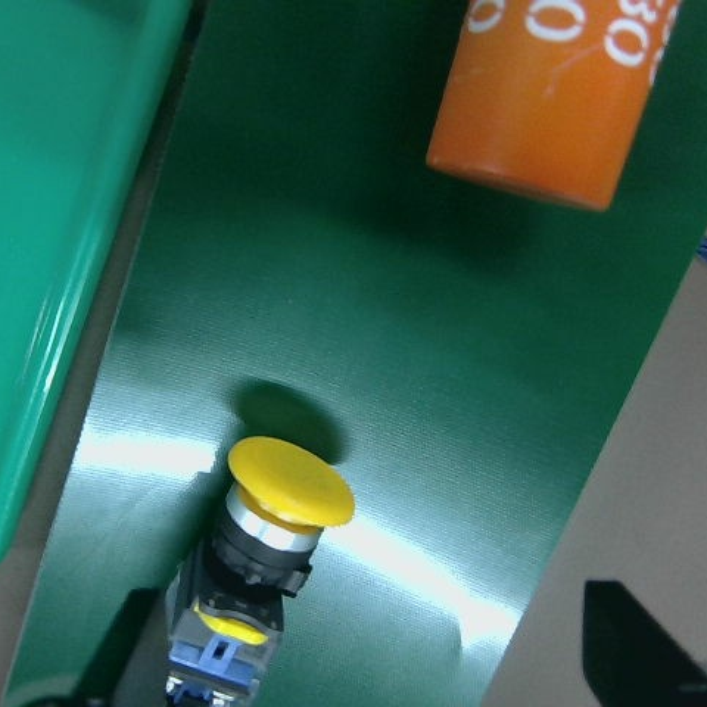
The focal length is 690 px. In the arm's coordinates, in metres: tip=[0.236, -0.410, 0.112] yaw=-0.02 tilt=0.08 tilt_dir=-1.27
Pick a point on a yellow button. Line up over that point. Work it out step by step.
Yellow button: at (289, 479)
Spot straight below the gripper: (354, 510)
Offset right in the image ≈ -0.019 m
Offset up in the image ≈ 0.019 m
Image right, in the arm's axes = (cos(yaw), sin(yaw)) = (cos(-0.02), sin(-0.02)) = (1.000, -0.020)
Image up, in the arm's axes = (-sin(yaw), cos(yaw)) = (0.020, 1.000)
Move = offset right × image right + offset up × image up = -0.019 × (1.000, -0.020) + 0.019 × (0.020, 1.000) = (-0.019, 0.019) m
Goal = tip + move = (0.236, -0.410) + (-0.019, 0.019) = (0.217, -0.391) m
Distance to move = √((-0.019)² + 0.019²) = 0.027 m
Already lined up (within 0.02 m)? 0.027 ≥ 0.02, so no
